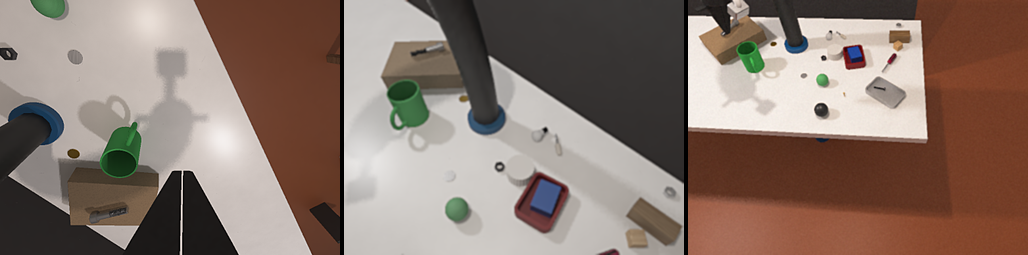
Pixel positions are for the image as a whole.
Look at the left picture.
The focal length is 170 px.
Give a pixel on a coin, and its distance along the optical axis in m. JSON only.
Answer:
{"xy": [75, 57], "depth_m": 0.328}

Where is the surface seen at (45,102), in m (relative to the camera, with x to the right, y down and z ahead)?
(-0.245, -0.050, 0.366)

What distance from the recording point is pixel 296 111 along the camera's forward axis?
1.206 metres

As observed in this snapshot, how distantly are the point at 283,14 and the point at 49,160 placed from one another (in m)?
1.254

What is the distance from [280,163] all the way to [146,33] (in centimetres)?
155.5

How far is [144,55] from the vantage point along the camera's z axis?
333 mm

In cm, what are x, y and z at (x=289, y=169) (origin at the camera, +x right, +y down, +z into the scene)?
(105.1, 36.4, 146.6)

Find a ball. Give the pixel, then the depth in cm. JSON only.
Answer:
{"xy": [47, 0], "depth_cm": 25.6}

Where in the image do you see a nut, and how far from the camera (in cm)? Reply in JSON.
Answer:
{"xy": [4, 55], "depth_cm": 31.8}

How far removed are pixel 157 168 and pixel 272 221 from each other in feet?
1.610

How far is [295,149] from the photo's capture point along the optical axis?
1.368 m

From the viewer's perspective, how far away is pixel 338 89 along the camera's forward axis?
1.145m

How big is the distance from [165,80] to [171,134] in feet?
0.422

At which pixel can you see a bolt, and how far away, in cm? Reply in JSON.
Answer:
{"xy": [107, 214], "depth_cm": 43.2}

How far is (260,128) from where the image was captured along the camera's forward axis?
1248mm

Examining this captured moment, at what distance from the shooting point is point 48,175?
44.9cm

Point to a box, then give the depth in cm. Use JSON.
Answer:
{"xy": [110, 196], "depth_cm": 42.9}

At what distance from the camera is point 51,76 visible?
0.343 meters

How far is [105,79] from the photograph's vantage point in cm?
35.0

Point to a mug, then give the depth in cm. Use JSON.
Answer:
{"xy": [121, 159], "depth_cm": 40.1}
